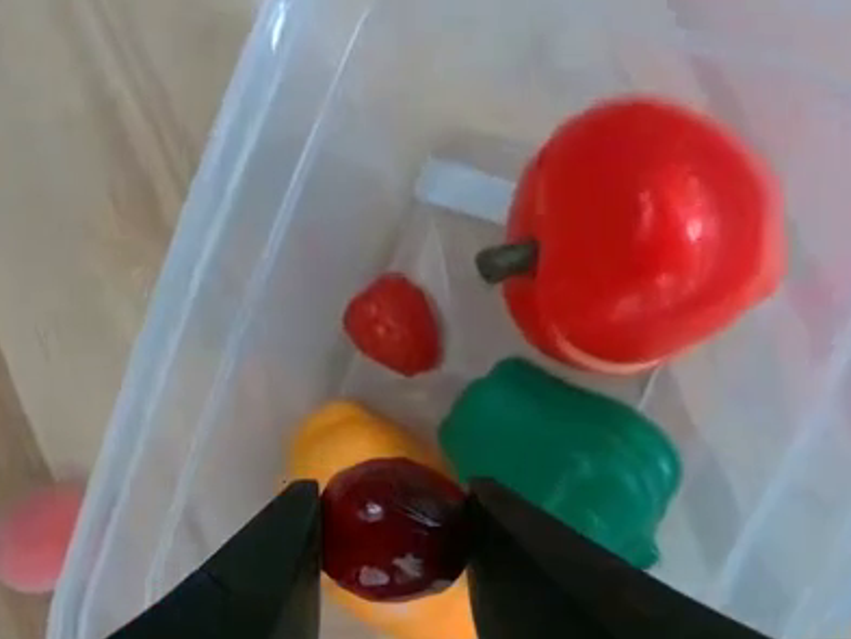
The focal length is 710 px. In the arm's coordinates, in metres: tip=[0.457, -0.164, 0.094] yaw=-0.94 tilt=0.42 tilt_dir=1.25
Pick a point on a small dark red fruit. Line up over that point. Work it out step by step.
Small dark red fruit: at (390, 531)
Going straight down, the gripper lands at: (402, 509)
Offset right in the image ≈ 0.000 m
Offset up in the image ≈ 0.000 m
Image right, in the arm's axes = (cos(yaw), sin(yaw)) = (cos(-0.94), sin(-0.94)) = (0.590, -0.808)
Image up, in the arm's axes = (-sin(yaw), cos(yaw)) = (0.808, 0.590)
Move = offset right * image right + offset up * image up = 0.000 * (0.590, -0.808) + 0.000 * (0.808, 0.590) = (0.000, 0.000) m
Goal = tip + move = (0.457, -0.164) + (0.000, 0.000) = (0.457, -0.164) m
Distance to move = sqrt(0.000^2 + 0.000^2) = 0.000 m
Lined up before moving (within 0.02 m)? 0.000 < 0.02, so yes
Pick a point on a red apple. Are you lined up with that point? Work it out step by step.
Red apple: at (642, 232)
Going straight down, the gripper lands at: (402, 509)
Offset right in the image ≈ 0.040 m
Offset up in the image ≈ 0.049 m
Image right, in the arm's axes = (cos(yaw), sin(yaw)) = (cos(-0.94), sin(-0.94)) = (0.590, -0.808)
Image up, in the arm's axes = (-sin(yaw), cos(yaw)) = (0.808, 0.590)
Move = offset right * image right + offset up * image up = 0.040 * (0.590, -0.808) + 0.049 * (0.808, 0.590) = (0.063, -0.003) m
Goal = tip + move = (0.457, -0.164) + (0.063, -0.003) = (0.520, -0.167) m
Distance to move = sqrt(0.063^2 + (-0.003)^2) = 0.063 m
Lined up (within 0.02 m)? 0.063 >= 0.02, so no
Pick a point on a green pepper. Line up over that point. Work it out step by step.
Green pepper: at (561, 449)
Going straight down, the gripper lands at: (402, 509)
Offset right in the image ≈ 0.026 m
Offset up in the image ≈ 0.006 m
Image right, in the arm's axes = (cos(yaw), sin(yaw)) = (cos(-0.94), sin(-0.94)) = (0.590, -0.808)
Image up, in the arm's axes = (-sin(yaw), cos(yaw)) = (0.808, 0.590)
Move = offset right * image right + offset up * image up = 0.026 * (0.590, -0.808) + 0.006 * (0.808, 0.590) = (0.020, -0.017) m
Goal = tip + move = (0.457, -0.164) + (0.020, -0.017) = (0.477, -0.181) m
Distance to move = sqrt(0.020^2 + (-0.017)^2) = 0.026 m
Lined up before moving (within 0.02 m)? 0.026 >= 0.02, so no
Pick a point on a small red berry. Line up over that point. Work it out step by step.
Small red berry: at (390, 323)
Going straight down, the gripper lands at: (402, 509)
Offset right in the image ≈ -0.015 m
Offset up in the image ≈ 0.035 m
Image right, in the arm's axes = (cos(yaw), sin(yaw)) = (cos(-0.94), sin(-0.94)) = (0.590, -0.808)
Image up, in the arm's axes = (-sin(yaw), cos(yaw)) = (0.808, 0.590)
Move = offset right * image right + offset up * image up = -0.015 * (0.590, -0.808) + 0.035 * (0.808, 0.590) = (0.019, 0.033) m
Goal = tip + move = (0.457, -0.164) + (0.019, 0.033) = (0.476, -0.131) m
Distance to move = sqrt(0.019^2 + 0.033^2) = 0.038 m
Lined up before moving (within 0.02 m)? 0.038 >= 0.02, so no
